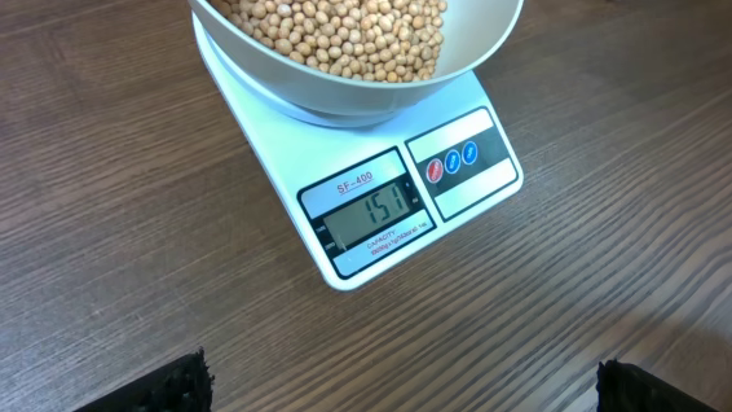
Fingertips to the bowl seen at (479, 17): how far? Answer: ~0.203 m
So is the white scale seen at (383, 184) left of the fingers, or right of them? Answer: Left
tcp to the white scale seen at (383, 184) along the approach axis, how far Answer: ~0.164 m
